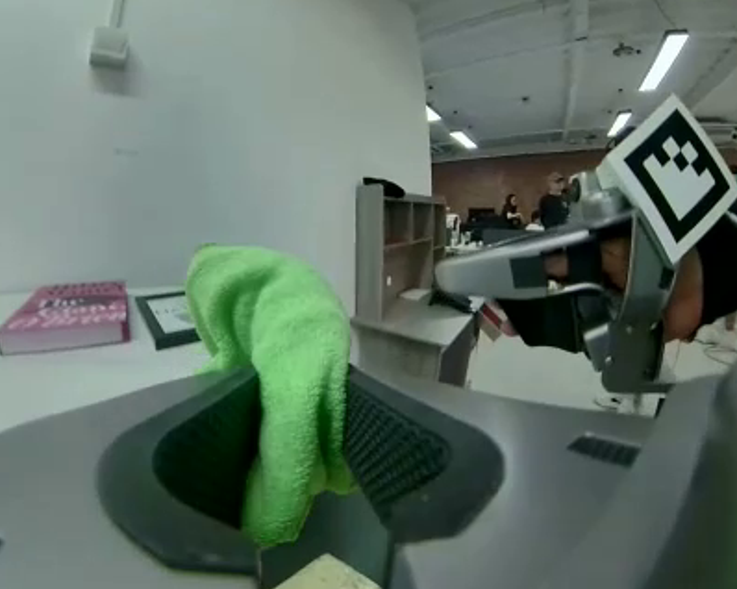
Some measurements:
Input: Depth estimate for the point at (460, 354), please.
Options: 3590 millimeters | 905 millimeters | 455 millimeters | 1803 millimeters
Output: 1803 millimeters
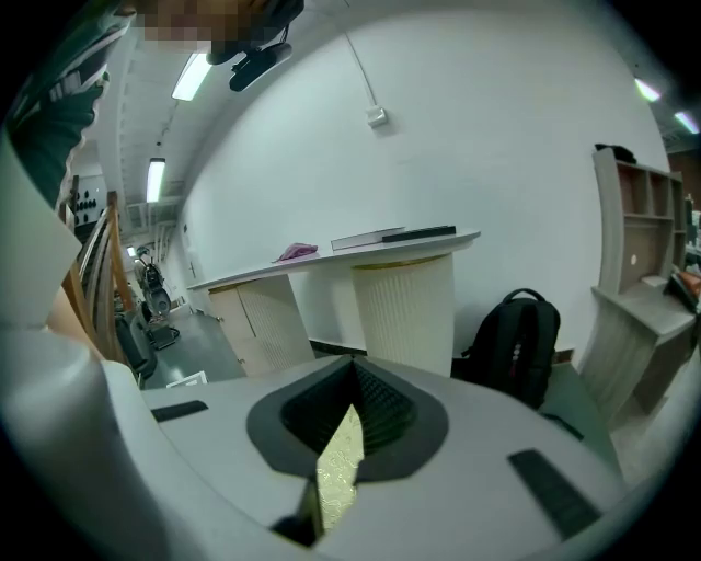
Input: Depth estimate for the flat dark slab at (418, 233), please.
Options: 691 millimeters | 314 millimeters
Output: 314 millimeters
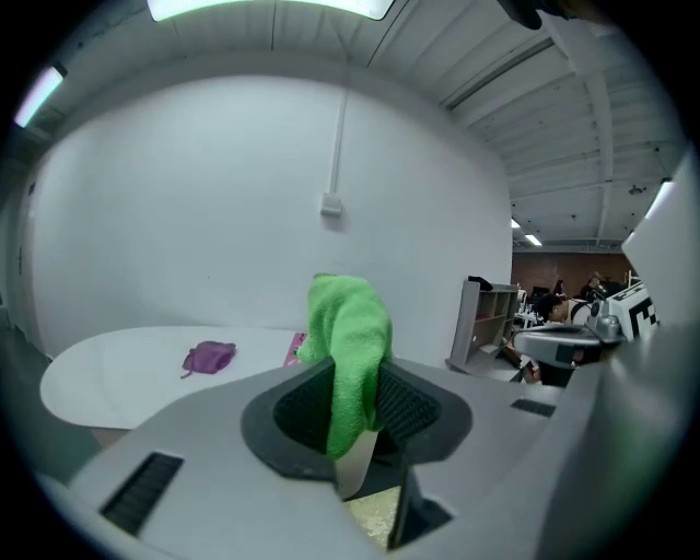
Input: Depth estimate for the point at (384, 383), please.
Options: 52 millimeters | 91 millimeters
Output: 91 millimeters
